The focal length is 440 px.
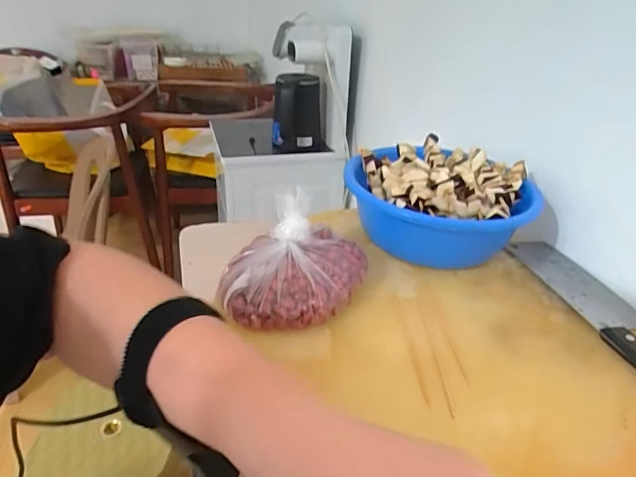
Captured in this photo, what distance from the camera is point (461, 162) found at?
52.7 cm

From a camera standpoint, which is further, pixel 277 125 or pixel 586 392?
pixel 277 125

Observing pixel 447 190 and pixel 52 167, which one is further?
pixel 52 167

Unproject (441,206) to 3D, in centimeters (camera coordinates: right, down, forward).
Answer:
(13.4, -3.4, 47.5)

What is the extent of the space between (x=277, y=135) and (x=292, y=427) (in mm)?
1002

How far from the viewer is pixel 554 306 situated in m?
0.450

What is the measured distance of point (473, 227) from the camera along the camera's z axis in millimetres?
436

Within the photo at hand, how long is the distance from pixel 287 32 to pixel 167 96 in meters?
1.068

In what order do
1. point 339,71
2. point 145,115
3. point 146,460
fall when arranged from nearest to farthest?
point 146,460, point 339,71, point 145,115

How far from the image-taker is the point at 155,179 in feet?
5.856

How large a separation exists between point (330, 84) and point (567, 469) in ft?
3.292

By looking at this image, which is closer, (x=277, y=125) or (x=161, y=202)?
(x=277, y=125)

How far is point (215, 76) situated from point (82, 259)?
76.35 inches

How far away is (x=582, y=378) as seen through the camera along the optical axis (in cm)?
36.3

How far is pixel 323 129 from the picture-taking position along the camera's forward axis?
1.159m

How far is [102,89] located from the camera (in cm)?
162.4

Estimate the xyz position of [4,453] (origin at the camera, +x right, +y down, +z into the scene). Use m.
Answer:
(-0.775, 0.532, 1.088)

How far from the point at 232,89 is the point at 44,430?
1522mm

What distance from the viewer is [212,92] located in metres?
1.977

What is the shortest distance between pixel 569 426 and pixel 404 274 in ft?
0.685

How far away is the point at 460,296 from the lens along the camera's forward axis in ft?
1.497

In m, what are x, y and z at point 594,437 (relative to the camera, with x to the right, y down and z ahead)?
(0.199, 0.143, 0.314)

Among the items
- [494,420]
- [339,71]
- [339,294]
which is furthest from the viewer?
[339,71]
